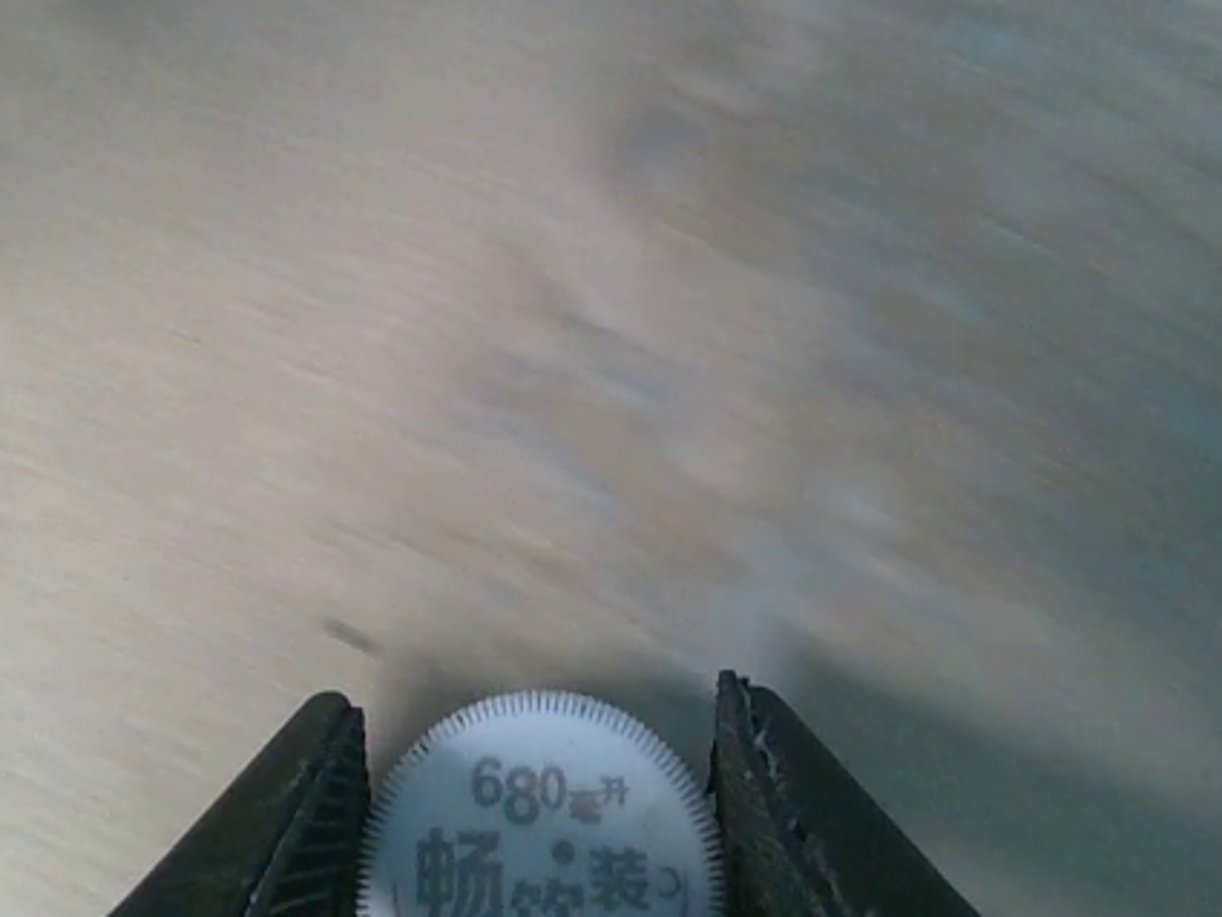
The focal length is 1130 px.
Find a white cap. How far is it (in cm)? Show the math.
Pixel: (539, 898)
Edge pixels: (363, 876), (720, 876)
Span in pixels = 720 - 363 = 357 px
Actual span ~ 2.7 cm
Depth = focal length * actual span / span in pixels = 1130 * 2.7 / 357 = 8.5 cm
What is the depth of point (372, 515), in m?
0.110
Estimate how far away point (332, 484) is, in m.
0.111
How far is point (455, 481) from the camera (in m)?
0.111
